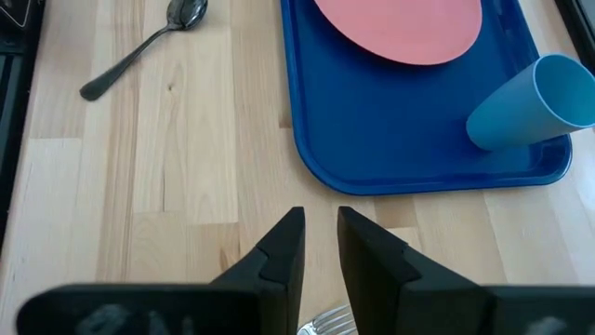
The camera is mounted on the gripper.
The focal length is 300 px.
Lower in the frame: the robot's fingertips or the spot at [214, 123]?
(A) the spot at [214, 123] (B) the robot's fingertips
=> (B)
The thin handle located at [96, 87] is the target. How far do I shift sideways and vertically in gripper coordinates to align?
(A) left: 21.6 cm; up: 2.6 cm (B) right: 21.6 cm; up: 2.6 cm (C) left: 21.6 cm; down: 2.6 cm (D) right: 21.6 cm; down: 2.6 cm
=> (A)
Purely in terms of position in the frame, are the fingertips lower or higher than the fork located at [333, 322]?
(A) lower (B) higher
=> (B)
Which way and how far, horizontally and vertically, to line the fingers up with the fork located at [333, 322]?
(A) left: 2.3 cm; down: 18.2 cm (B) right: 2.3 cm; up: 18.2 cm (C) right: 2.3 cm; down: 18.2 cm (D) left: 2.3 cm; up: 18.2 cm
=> (C)
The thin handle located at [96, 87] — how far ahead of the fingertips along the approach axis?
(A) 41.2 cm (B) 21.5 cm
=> (B)
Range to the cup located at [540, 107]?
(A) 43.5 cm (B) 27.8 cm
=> (B)
